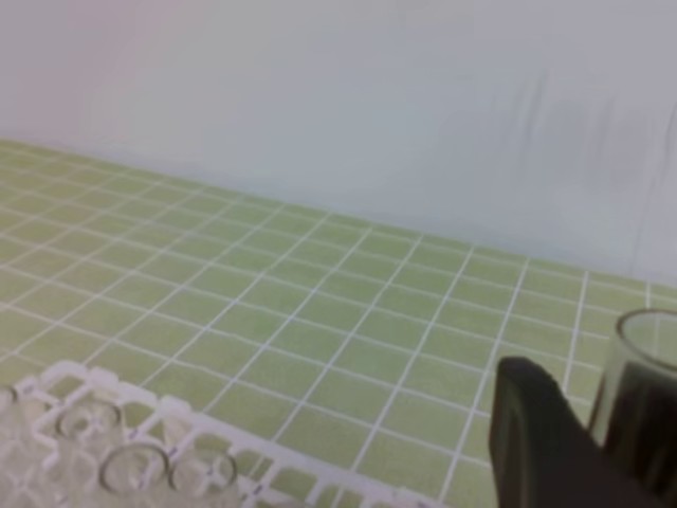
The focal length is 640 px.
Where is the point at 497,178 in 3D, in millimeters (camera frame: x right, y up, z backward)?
(149, 82, -565)

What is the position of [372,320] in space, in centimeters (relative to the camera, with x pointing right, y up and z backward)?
(3.4, -3.6, -48.4)

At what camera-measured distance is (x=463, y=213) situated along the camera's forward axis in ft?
1.946

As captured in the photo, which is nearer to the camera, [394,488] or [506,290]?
[394,488]

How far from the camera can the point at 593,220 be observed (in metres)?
0.546

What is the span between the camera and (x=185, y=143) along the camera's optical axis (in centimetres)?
69.5

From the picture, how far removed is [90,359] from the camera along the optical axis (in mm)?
427

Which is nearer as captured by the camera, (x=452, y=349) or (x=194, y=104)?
(x=452, y=349)

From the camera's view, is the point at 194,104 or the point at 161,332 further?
the point at 194,104

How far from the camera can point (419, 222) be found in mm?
616

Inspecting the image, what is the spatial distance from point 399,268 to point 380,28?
20.5 cm

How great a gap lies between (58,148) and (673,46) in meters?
0.650

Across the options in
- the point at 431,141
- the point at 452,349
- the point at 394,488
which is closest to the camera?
the point at 394,488

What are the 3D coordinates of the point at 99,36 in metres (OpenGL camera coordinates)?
(-0.238, 0.247, -0.679)

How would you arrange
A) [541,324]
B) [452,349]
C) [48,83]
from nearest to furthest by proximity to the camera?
[452,349] < [541,324] < [48,83]

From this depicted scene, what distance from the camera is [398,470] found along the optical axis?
1.161ft

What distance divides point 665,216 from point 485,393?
23.5cm

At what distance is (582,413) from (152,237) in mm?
385

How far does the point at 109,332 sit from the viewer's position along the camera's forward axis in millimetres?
454

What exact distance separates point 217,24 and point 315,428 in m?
0.414

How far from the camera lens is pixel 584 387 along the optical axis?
1.390 feet

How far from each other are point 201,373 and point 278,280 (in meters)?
0.131

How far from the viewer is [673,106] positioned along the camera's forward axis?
1.587ft
